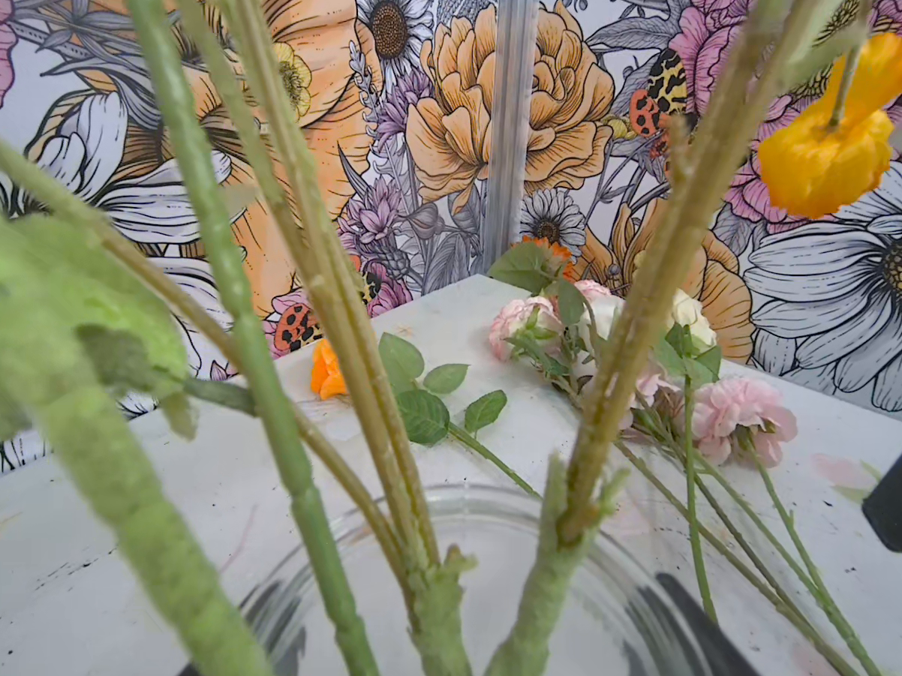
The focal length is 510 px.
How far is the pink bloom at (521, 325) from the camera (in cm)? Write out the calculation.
True size ≈ 7.4 cm
Edge pixels: (489, 337), (555, 314)
Apparent size = sqrt((555 - 489)^2 + (337 - 314)^2) = 70 px
Distance = focal length * true size / apparent size = 510 * 7.4 / 70 = 53.9 cm
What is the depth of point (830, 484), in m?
0.397
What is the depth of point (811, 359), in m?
0.582
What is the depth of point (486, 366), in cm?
52.7
